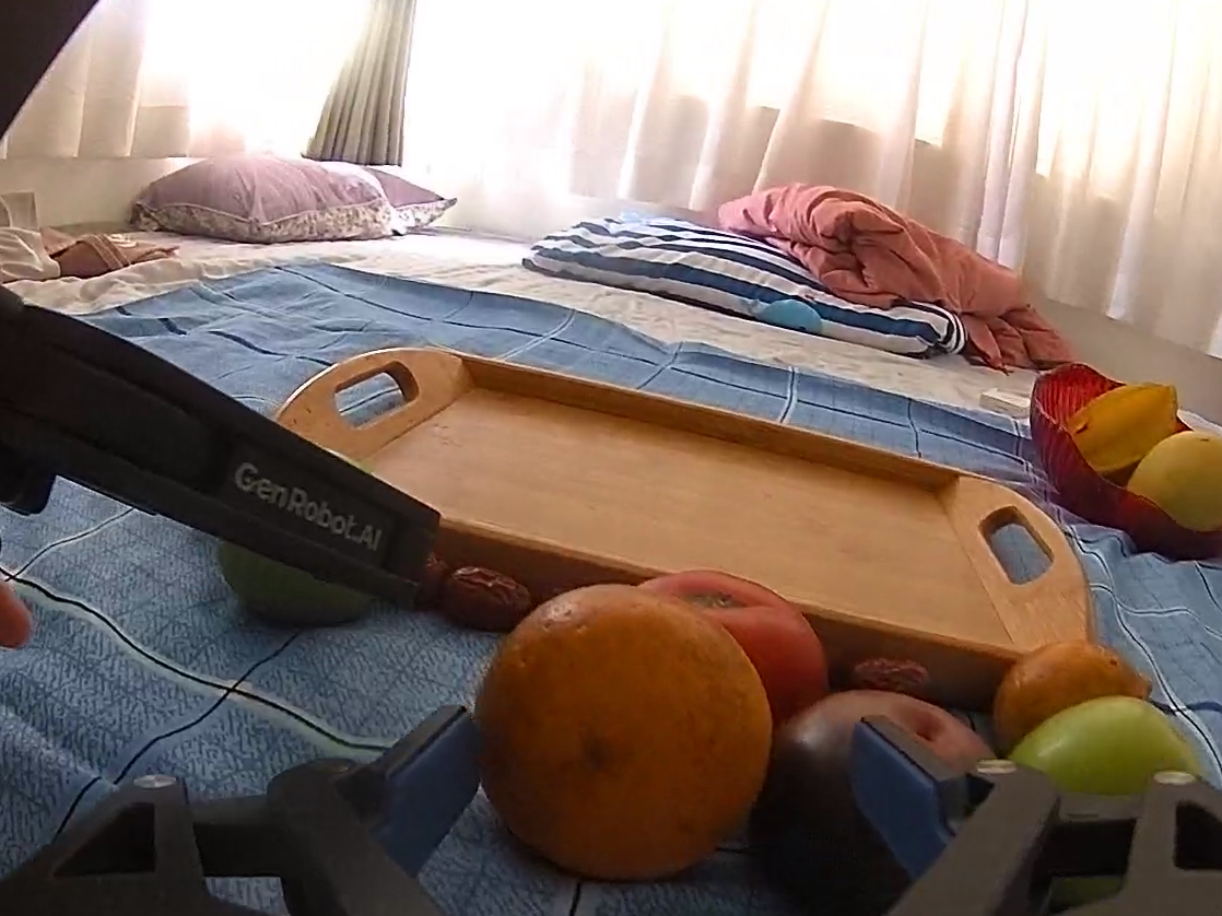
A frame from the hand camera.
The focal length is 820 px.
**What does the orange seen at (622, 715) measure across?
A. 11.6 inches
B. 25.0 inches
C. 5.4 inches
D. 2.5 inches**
D

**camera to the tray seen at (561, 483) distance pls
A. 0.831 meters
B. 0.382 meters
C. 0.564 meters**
B

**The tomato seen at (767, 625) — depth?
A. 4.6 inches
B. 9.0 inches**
B

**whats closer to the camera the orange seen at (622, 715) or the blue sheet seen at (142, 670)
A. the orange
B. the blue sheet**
A

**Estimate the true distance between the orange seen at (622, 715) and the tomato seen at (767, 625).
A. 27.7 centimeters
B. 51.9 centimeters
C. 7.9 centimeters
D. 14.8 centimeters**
C

